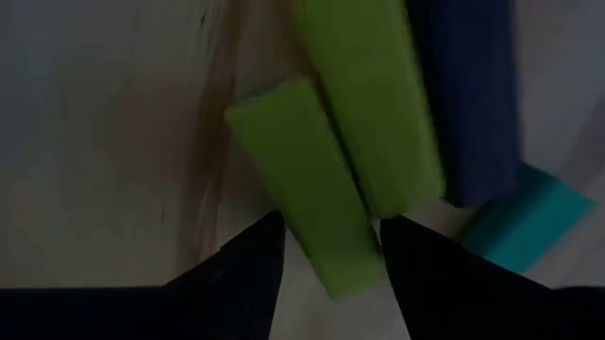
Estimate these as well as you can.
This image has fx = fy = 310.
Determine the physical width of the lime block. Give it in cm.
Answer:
About 2.4 centimeters
